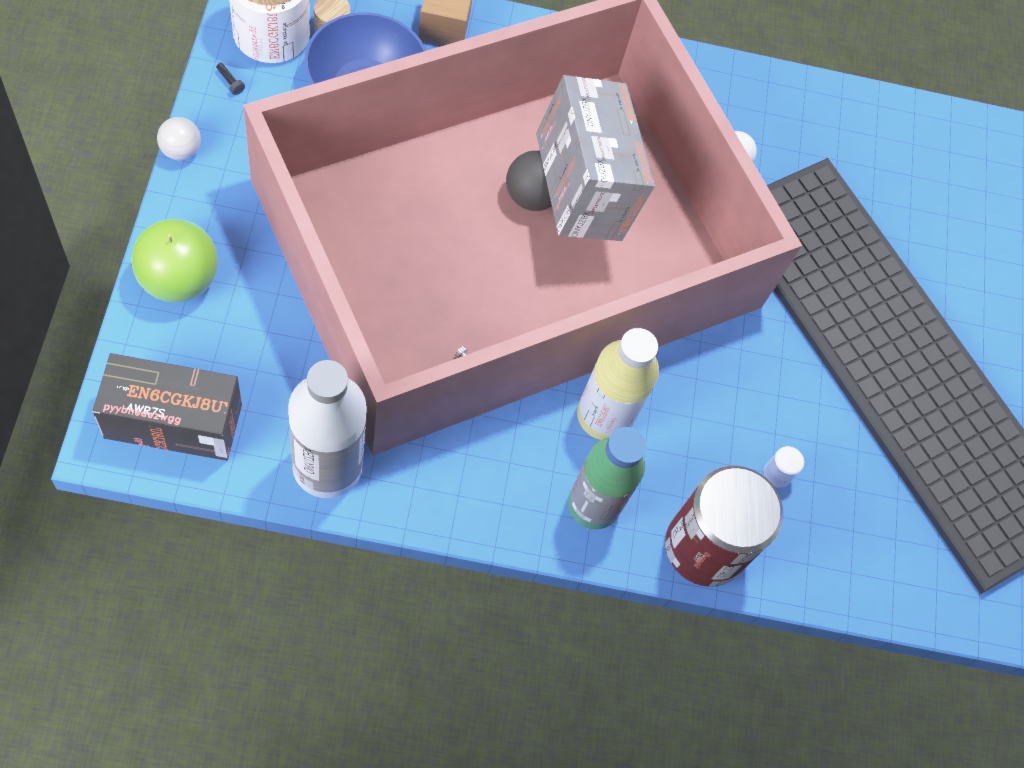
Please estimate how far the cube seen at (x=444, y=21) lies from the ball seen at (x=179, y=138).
The distance is about 0.29 metres.

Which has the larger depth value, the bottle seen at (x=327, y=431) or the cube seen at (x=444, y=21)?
Looks like the cube.

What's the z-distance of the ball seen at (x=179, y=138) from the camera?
Somewhere near 1.23 metres.

